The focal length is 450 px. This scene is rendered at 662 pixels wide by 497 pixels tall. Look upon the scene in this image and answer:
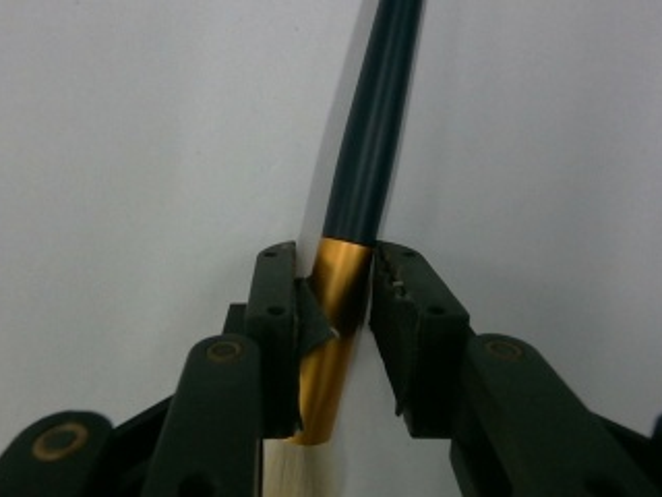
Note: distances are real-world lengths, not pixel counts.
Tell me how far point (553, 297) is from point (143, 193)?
0.355 ft

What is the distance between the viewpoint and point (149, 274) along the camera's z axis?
113mm

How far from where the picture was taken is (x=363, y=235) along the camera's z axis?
0.093 meters

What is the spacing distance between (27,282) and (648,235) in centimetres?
16.0

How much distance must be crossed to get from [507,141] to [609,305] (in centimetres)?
4.9

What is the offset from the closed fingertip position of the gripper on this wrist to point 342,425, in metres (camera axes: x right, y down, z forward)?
(0.001, 0.038, 0.002)

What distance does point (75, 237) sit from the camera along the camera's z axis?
112 millimetres

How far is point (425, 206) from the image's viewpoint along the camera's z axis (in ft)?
0.380

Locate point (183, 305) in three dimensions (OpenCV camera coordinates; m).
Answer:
(-0.038, 0.015, 0.114)

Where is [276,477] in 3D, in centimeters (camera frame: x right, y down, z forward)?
(-1.3, 5.2, 10.2)

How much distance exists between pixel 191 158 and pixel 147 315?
0.042 m

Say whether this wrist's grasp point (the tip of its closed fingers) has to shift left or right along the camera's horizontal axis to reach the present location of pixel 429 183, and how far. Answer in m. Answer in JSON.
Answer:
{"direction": "right", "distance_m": 0.023}

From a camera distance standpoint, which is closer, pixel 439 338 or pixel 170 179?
pixel 439 338

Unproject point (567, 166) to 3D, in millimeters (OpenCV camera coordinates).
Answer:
(60, -21, 118)

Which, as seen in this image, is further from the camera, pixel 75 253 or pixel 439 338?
pixel 75 253

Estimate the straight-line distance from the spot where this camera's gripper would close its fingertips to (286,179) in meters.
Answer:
0.028

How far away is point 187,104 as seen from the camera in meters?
0.112

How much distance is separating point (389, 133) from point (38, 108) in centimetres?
9.0

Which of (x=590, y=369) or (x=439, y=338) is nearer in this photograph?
(x=439, y=338)

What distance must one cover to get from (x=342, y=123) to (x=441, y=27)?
0.035 metres

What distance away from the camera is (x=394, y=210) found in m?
0.116

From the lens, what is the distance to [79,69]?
0.362ft

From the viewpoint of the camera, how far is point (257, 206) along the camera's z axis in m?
0.114

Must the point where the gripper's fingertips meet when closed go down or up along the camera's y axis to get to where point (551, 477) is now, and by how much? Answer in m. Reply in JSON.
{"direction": "down", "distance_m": 0.017}

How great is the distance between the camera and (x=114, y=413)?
0.372 feet
